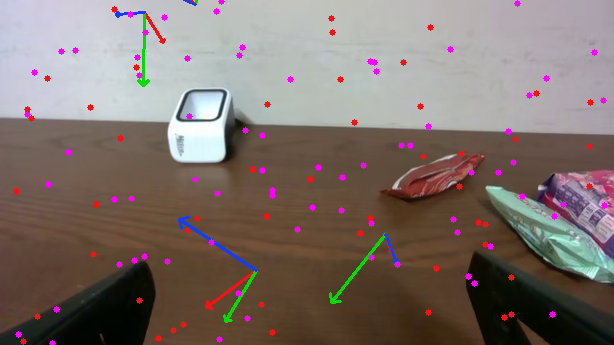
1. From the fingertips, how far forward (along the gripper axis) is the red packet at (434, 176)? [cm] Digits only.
29.6
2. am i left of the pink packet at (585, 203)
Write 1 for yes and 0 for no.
1
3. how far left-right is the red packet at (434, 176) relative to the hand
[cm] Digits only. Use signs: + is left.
-16.8
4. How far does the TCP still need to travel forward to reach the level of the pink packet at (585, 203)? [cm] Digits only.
21.6
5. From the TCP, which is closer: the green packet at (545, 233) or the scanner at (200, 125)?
green packet
